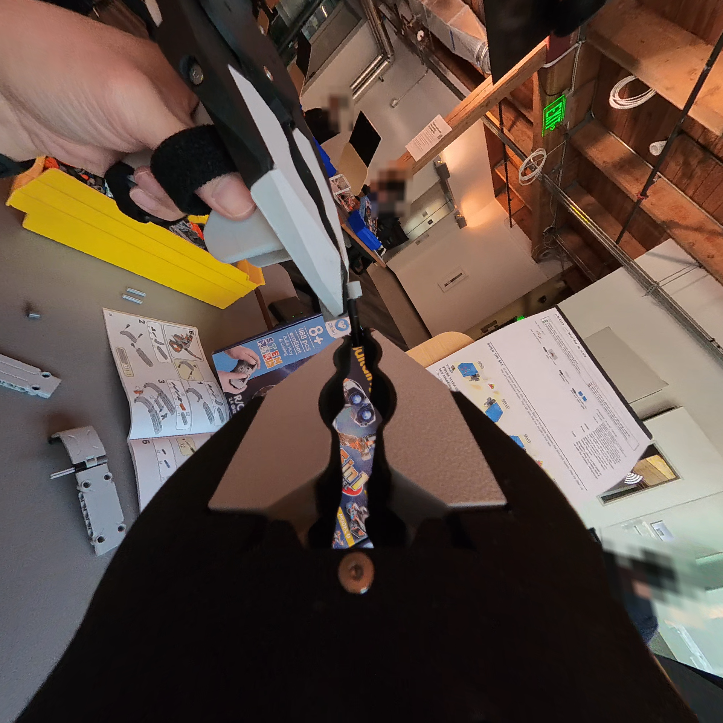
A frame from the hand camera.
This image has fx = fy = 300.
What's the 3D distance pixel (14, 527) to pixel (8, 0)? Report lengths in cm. around 31.8 centimeters
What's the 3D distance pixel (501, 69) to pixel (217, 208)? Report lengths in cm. around 389.2 centimeters
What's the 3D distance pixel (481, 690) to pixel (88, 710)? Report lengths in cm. around 4.9 centimeters
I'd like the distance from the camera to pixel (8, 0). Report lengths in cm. around 11.7 centimeters
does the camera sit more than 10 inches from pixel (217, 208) no
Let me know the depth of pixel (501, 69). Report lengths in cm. around 273.7 centimeters
